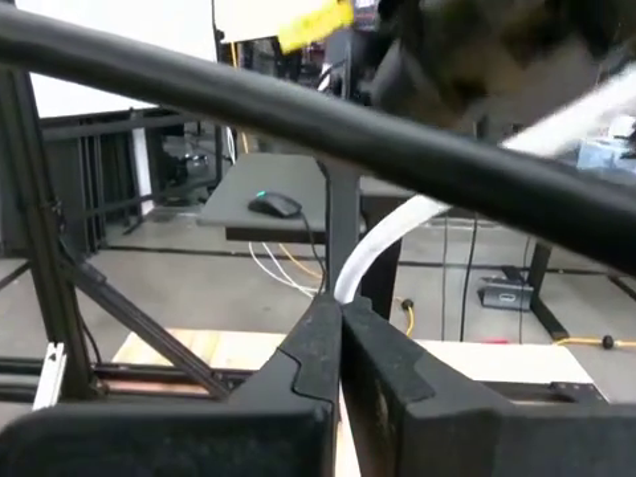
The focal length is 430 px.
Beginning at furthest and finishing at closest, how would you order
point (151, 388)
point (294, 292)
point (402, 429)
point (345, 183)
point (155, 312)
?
point (294, 292) > point (155, 312) > point (151, 388) > point (345, 183) > point (402, 429)

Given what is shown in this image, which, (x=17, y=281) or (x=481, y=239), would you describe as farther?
(x=481, y=239)

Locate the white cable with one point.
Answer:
(362, 256)

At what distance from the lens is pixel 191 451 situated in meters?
0.034

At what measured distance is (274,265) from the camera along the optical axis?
2659 mm

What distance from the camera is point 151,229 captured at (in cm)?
308.9

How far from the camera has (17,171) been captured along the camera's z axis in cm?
45.2

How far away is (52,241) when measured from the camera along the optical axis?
48.4cm

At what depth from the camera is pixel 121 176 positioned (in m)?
2.807

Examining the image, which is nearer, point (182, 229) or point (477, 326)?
point (477, 326)

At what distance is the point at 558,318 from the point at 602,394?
1867mm

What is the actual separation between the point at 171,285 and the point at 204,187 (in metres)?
1.246

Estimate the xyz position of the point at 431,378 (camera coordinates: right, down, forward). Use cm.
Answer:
(1.7, 2.1, 6.5)

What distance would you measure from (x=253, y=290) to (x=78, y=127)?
1350 millimetres

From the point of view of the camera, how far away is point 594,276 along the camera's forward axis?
9.111ft

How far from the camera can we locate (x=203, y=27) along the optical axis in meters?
2.867

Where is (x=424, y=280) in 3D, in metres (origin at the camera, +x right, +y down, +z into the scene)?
(0.639, 0.252, 2.614)

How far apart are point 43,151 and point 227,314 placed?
173.2 cm
